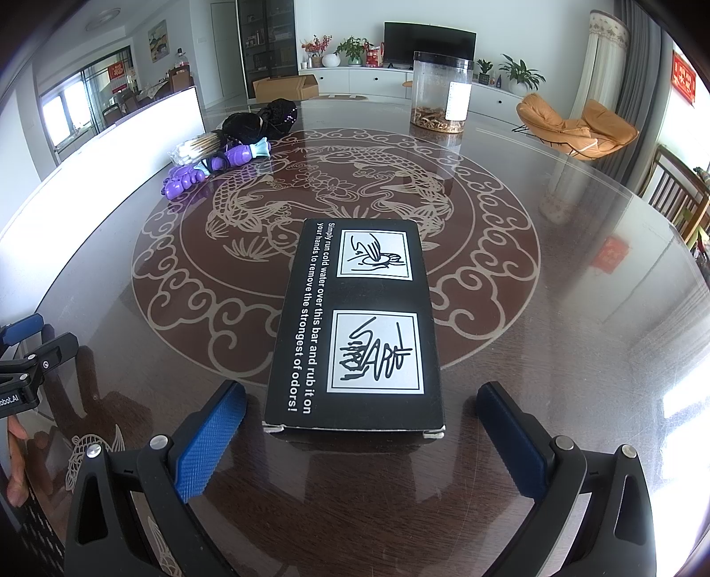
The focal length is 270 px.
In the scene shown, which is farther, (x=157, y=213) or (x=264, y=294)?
(x=157, y=213)

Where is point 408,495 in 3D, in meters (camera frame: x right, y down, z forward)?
(0.019, 0.073, 0.085)

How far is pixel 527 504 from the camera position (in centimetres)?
7.6

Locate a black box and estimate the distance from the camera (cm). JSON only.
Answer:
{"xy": [360, 324], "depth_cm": 9.4}

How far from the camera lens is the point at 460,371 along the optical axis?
0.116 m

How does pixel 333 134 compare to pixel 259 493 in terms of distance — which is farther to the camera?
pixel 333 134

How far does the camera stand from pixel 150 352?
11.9 centimetres

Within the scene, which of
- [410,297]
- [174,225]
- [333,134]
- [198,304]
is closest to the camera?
[410,297]

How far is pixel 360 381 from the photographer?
0.082m

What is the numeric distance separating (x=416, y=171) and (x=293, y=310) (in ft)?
0.636

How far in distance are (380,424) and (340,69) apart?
3150 millimetres

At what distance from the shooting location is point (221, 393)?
9.0cm

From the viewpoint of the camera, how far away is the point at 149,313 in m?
0.135

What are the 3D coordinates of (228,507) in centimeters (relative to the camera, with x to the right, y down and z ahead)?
(-5.3, 8.2, 7.9)

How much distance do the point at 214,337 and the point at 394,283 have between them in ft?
0.306

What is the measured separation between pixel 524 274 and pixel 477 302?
0.048 meters

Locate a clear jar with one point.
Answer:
(442, 98)

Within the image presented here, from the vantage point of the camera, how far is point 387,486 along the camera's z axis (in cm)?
8.8

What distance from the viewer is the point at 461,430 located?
3.93 inches
